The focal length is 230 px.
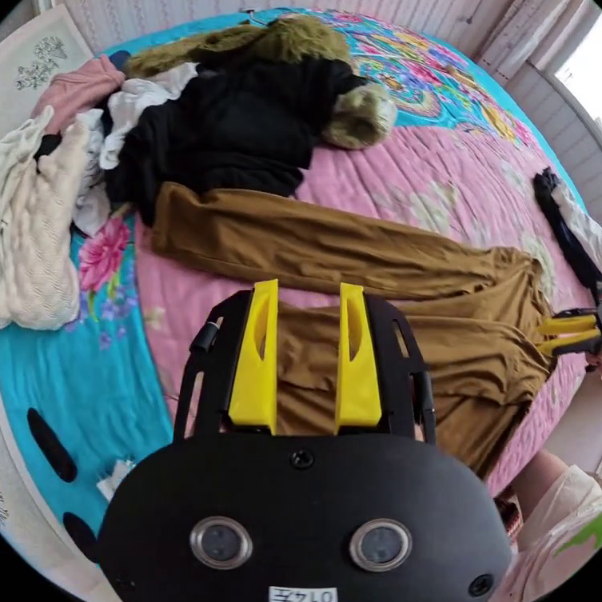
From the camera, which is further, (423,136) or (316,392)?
(423,136)

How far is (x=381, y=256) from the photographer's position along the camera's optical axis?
293 millimetres

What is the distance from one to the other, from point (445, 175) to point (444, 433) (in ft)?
1.56

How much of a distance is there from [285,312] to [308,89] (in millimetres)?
366

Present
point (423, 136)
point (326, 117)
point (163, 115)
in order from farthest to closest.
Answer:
1. point (423, 136)
2. point (326, 117)
3. point (163, 115)

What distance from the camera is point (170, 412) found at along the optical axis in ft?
0.82

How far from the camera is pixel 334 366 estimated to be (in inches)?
10.44

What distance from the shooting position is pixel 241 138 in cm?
24.6

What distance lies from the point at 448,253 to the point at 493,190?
291 mm

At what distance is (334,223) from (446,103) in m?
0.67

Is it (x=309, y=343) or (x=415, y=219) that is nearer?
(x=309, y=343)

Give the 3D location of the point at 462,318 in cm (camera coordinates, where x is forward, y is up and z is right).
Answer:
(29.1, -3.2, 24.7)

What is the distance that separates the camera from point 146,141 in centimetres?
21.5

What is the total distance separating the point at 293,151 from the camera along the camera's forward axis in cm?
26.3

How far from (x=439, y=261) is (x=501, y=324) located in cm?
18.9

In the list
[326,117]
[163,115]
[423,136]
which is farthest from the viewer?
[423,136]

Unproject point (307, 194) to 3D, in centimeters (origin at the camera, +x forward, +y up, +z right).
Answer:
(31.3, 15.9, 0.9)

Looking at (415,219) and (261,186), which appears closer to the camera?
(261,186)

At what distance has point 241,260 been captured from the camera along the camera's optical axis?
0.875 ft

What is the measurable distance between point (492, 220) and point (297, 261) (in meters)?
0.45

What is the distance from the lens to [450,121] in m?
0.41

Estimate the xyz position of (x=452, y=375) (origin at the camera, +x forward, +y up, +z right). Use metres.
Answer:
(0.273, -0.112, 0.217)

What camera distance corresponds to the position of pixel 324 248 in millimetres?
293
